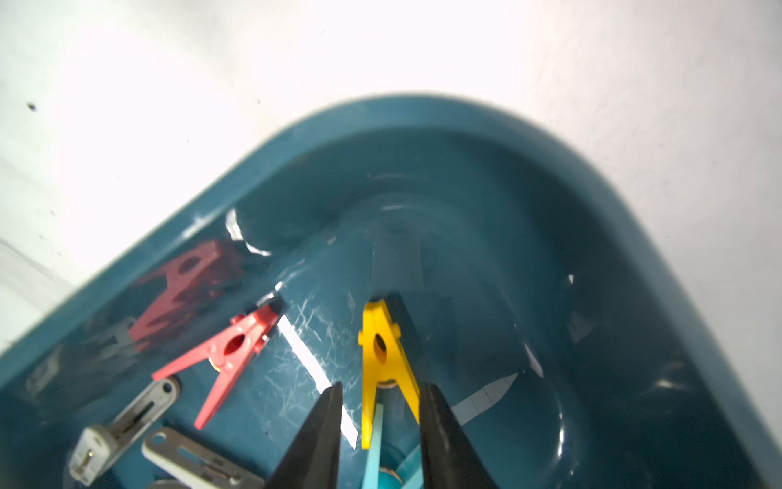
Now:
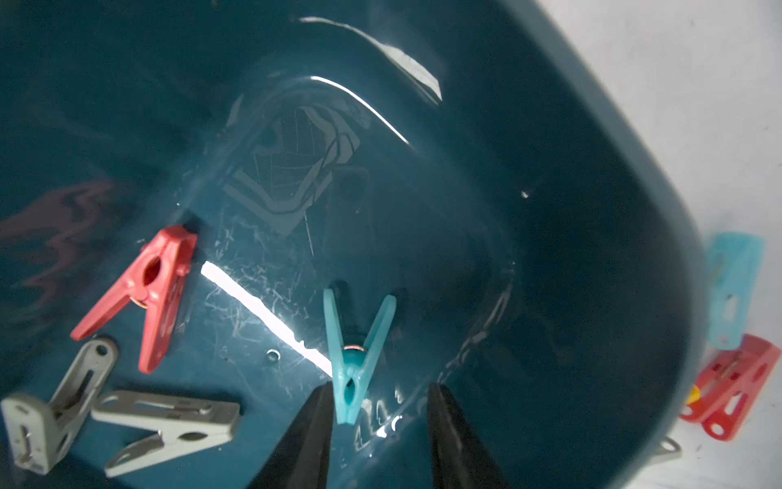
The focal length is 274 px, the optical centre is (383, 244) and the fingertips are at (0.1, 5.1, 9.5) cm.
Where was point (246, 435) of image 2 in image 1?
out of view
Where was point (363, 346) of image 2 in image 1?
[398, 472]
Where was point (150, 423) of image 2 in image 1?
[185, 476]
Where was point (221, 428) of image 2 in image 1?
out of view
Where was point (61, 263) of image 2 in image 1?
[166, 322]
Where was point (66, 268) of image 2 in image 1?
[169, 326]
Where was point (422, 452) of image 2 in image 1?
out of view
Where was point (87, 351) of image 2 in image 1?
[156, 386]
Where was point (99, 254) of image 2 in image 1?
[199, 315]
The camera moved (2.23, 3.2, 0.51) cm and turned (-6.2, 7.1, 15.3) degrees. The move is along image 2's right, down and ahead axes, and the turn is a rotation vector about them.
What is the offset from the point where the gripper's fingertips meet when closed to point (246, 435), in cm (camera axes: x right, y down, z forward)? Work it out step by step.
Same point in image 1: out of view, so can't triangulate
Depth ≈ 12.5 cm
Right of the camera ≈ -6.3 cm
Down from the camera ≈ 8.1 cm
Offset = (right, down, depth) − fingertips = (-6.3, 8.1, 12.5) − (0.1, 5.1, 9.5) = (-6.4, 3.0, 3.0) cm
Between the fingers? no
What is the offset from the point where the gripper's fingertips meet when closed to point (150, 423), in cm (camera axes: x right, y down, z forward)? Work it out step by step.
Same point in image 1: (185, 476)
Lens distortion: small
Without the rotation = (185, 476) rotated by (6.2, -7.1, -15.3) degrees = (218, 492)
Shift in y = 492 − 423 = 69 px
Pixels from centre = 492 − 244 = 248 px
Depth = (focal length × move down − pixels from centre × move ahead) ÷ shift = (274 × 3.2 − 248 × 0.51) ÷ 69 = (876.8 − 126.48) ÷ 69 = 750.32 ÷ 69 = 10.9 cm
Right of the camera ≈ -9.3 cm
Down from the camera ≈ 6.6 cm
Offset = (right, down, depth) − fingertips = (-9.3, 6.6, 10.9) − (0.1, 5.1, 9.5) = (-9.4, 1.5, 1.4) cm
Between the fingers? no
